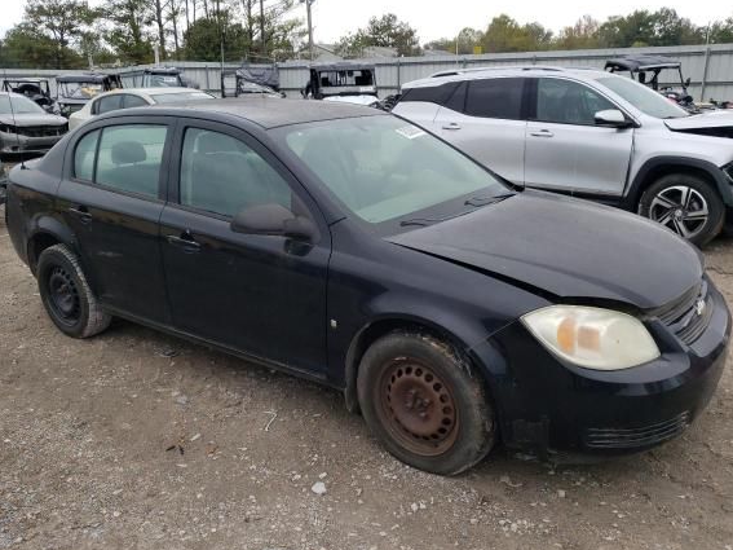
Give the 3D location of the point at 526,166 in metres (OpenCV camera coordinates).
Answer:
(1.79, -1.21, 7.09)

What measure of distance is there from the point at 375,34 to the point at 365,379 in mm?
73185

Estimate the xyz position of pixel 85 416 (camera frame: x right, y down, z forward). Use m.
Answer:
(-1.57, 0.79, 3.57)

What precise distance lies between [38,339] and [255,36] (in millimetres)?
45976

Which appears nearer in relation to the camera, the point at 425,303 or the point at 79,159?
the point at 425,303

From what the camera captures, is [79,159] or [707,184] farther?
[707,184]

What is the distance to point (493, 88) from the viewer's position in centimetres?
741

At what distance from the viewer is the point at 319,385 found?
3420 mm

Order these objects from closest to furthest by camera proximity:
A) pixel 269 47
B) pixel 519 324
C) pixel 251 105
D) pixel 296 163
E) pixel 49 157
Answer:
pixel 519 324, pixel 296 163, pixel 251 105, pixel 49 157, pixel 269 47

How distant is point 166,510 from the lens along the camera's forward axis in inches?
109

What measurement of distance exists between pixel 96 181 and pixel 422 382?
2.61m

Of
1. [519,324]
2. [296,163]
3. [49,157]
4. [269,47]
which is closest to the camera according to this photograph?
[519,324]

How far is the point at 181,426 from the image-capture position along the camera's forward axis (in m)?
3.43

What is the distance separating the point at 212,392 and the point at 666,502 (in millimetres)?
2454

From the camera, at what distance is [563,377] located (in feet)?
7.99

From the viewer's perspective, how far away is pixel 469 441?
2691mm

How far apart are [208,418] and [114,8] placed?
50.0 m

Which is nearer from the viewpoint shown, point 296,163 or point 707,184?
point 296,163

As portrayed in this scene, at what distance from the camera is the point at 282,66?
2681cm

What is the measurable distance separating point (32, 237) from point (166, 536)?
2.84 m

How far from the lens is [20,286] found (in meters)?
5.81

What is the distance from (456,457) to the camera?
2768mm

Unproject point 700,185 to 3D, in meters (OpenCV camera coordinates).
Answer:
(3.24, -0.87, 6.14)
